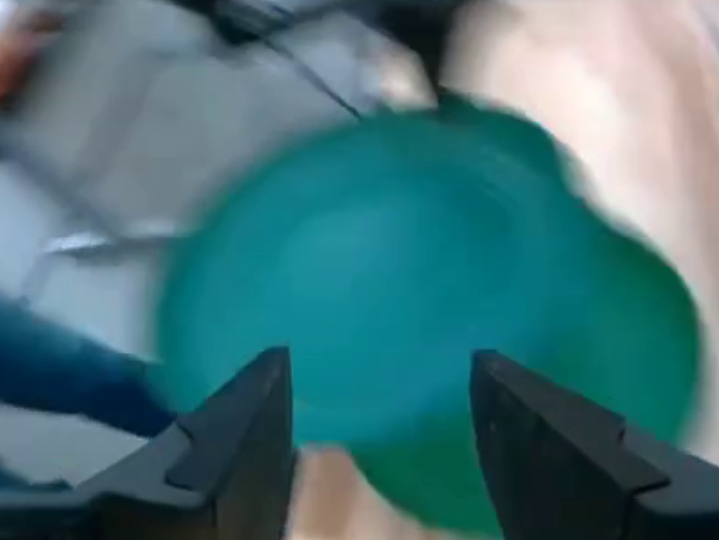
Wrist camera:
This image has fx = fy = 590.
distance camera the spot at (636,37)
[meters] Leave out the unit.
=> 0.542
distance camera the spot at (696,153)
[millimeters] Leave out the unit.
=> 457
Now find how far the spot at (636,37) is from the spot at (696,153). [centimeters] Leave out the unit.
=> 14.8
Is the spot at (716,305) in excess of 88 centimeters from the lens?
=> no
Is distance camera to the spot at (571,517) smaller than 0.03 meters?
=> no
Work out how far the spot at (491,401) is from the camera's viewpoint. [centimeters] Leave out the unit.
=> 9.5
